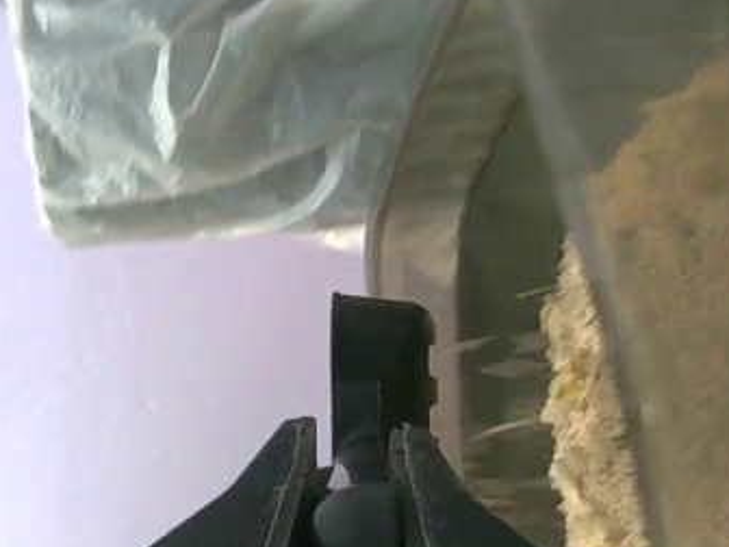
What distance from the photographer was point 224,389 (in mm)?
904

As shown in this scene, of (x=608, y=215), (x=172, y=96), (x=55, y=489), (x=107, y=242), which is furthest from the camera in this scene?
(x=55, y=489)

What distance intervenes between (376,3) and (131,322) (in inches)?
23.55

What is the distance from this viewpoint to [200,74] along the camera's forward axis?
377 mm

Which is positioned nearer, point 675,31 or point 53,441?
point 675,31

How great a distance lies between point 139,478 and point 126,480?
1.3 cm

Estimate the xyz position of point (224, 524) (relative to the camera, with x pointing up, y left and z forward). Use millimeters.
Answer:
(-28, 16, 94)

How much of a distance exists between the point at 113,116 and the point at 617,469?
261 mm

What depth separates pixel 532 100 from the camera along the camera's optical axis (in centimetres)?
20.8

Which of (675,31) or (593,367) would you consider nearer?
(675,31)

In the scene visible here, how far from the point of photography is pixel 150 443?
2.896 ft

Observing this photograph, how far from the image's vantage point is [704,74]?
0.644 feet

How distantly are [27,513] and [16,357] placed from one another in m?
0.161

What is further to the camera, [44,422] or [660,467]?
[44,422]

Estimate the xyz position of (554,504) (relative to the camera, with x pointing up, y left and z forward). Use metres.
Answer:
(-0.109, -0.089, 0.393)

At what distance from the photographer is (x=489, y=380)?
0.408 metres

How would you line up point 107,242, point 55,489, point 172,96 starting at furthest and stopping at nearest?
point 55,489 > point 107,242 > point 172,96

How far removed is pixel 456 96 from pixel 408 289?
0.365 ft

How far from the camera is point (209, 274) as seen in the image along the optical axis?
36.35 inches

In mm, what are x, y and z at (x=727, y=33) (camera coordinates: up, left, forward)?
(55, -84, 199)

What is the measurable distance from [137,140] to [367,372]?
0.743ft

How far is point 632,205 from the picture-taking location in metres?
0.185

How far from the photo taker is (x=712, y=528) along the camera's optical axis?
0.158 meters
